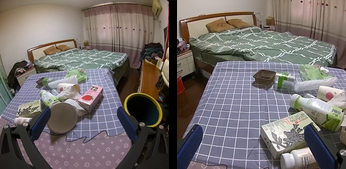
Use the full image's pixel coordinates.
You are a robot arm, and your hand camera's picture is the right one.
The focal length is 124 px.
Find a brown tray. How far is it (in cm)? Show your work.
Pixel: (264, 77)
Edges: (253, 74), (274, 79)
Size in the image = √((274 − 253)² + (79 − 74)²) = 22 px
True size ≈ 7.6 cm
Distance from the camera = focal length × true size ÷ size in the image = 124 × 7.6 ÷ 22 = 42.8 cm
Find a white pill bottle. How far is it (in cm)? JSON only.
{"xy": [299, 160], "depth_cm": 17.2}
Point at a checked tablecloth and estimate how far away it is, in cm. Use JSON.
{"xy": [232, 104], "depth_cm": 35.5}
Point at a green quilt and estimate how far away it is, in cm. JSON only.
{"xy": [263, 43], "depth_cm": 155.0}
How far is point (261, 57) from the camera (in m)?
1.120
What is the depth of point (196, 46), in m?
1.659
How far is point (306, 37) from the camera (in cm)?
202.7
